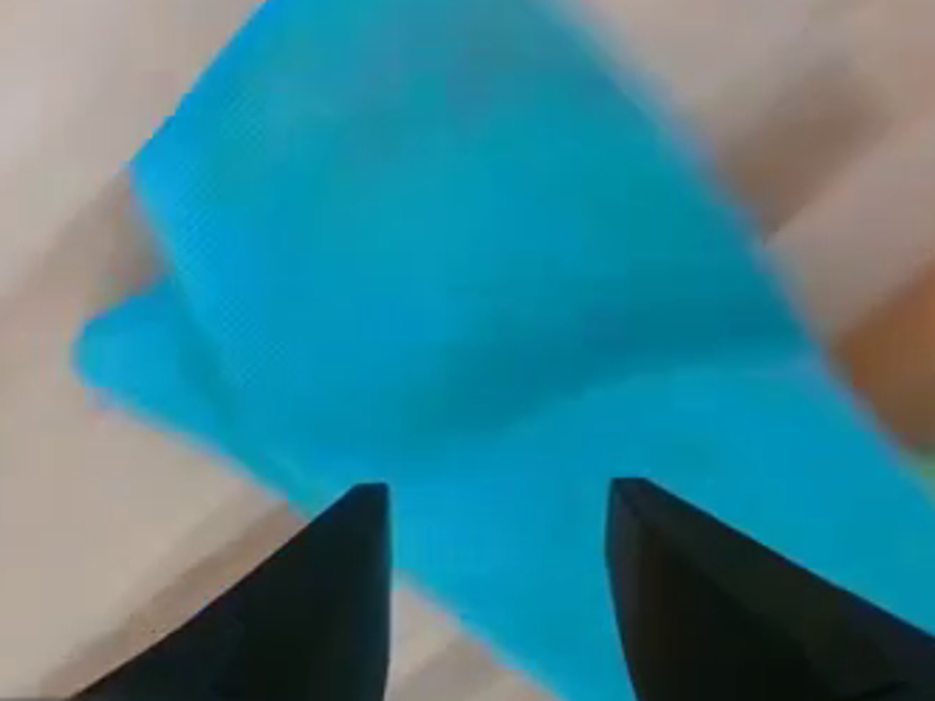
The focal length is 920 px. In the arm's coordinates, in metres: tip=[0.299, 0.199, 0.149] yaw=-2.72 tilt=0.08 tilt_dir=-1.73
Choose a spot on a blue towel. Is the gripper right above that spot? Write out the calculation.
Blue towel: at (467, 315)
Where the gripper would land: (431, 297)
Offset right in the image ≈ 0.010 m
Offset up in the image ≈ -0.005 m
Image right, in the arm's axes = (cos(yaw), sin(yaw)) = (cos(-2.72), sin(-2.72)) = (-0.912, -0.409)
Image up, in the arm's axes = (-sin(yaw), cos(yaw)) = (0.409, -0.912)
Move = offset right · image right + offset up · image up = 0.010 · (-0.912, -0.409) + (-0.005) · (0.409, -0.912) = (-0.011, 0.000) m
New position = tip + move = (0.299, 0.199) + (-0.011, 0.000) = (0.288, 0.199) m
Length of the move = √((-0.011)² + 0.000²) = 0.011 m
Lined up (within 0.02 m)? 0.011 < 0.02, so yes
